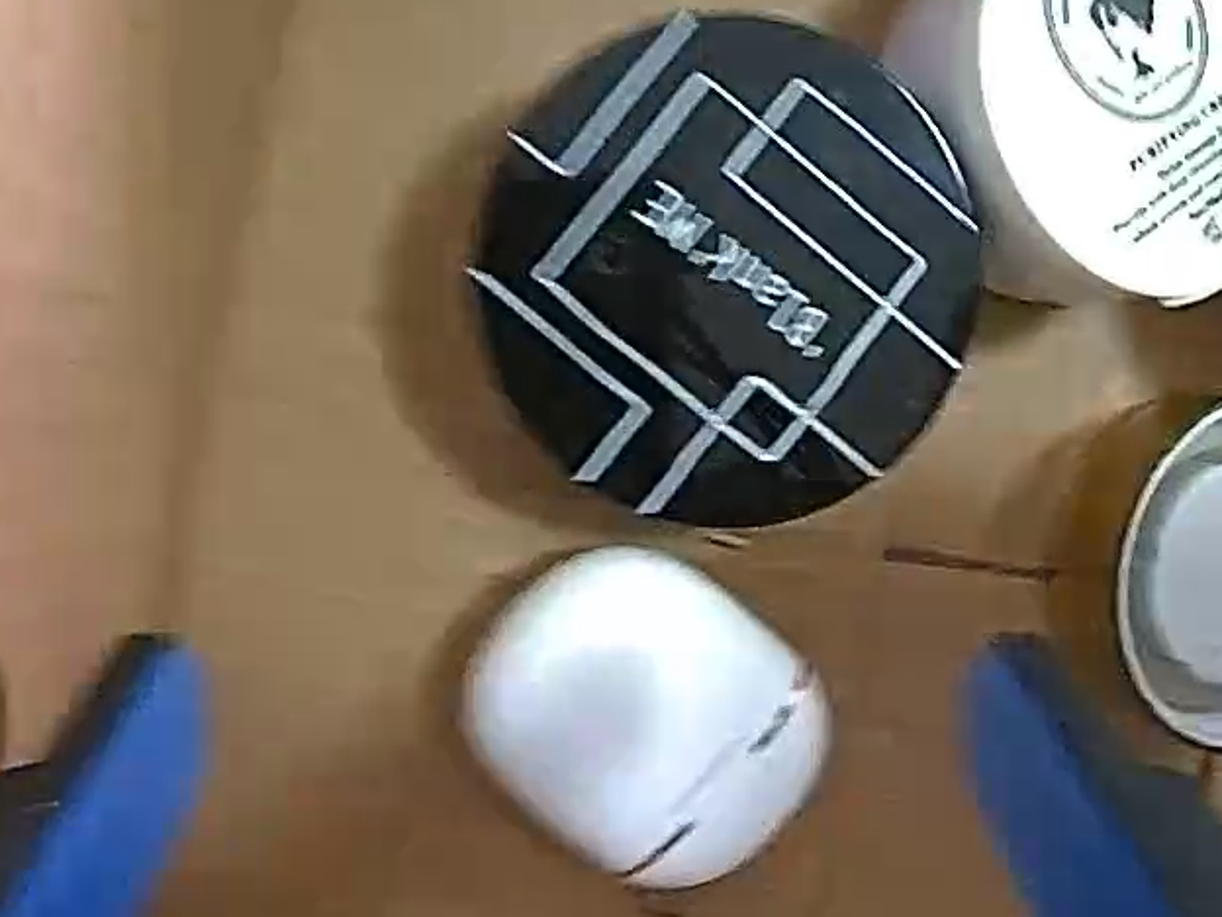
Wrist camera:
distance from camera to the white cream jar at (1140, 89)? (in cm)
16.0 cm.
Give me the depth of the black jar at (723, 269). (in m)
0.160 m.
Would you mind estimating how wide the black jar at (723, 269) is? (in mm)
70 mm.
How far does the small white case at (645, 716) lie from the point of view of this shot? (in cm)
16.3 cm.
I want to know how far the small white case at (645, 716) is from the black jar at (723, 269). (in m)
0.063 m.
